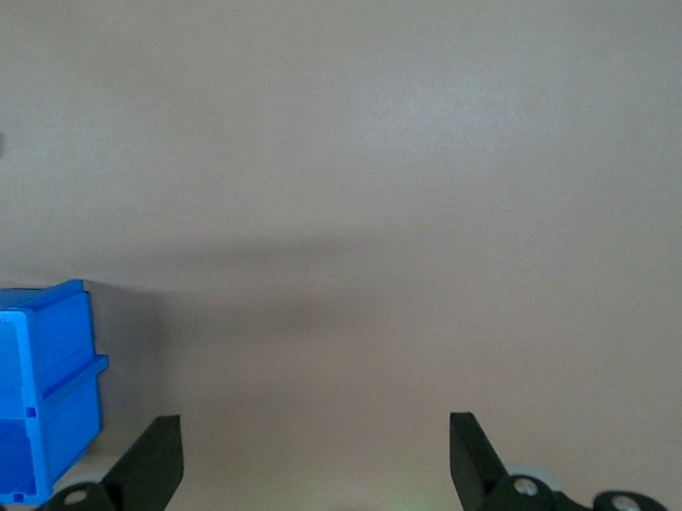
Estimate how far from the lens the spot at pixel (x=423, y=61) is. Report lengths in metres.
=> 0.571 metres
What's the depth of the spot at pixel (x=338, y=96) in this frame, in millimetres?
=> 587 millimetres
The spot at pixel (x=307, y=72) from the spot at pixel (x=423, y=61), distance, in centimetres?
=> 14.8 centimetres
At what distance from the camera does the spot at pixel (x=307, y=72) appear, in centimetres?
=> 58.3 centimetres
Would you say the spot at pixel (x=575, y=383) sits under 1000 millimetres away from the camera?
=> yes
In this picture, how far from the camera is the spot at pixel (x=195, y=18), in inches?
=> 22.8 inches
